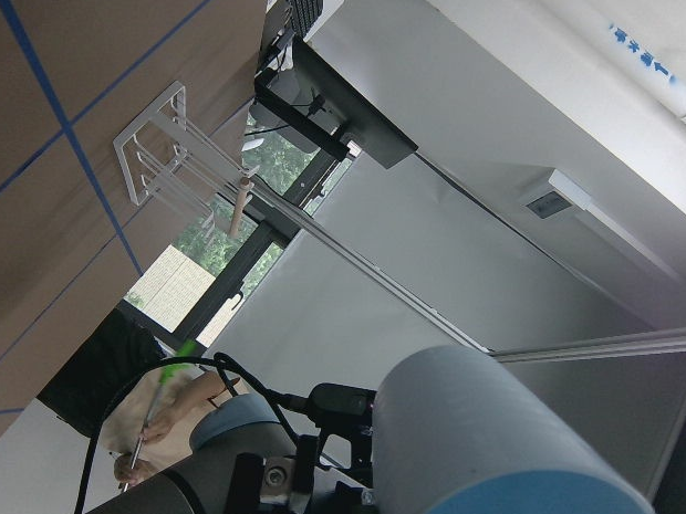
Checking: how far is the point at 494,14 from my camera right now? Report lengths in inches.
Maybe 89.0 in.

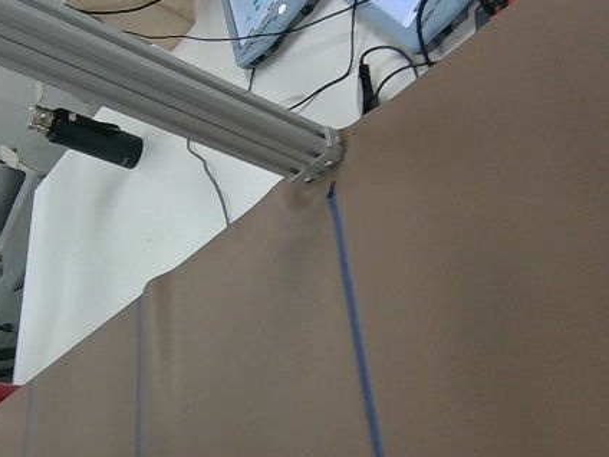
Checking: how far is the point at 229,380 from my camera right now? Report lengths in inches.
Maybe 29.1 in.

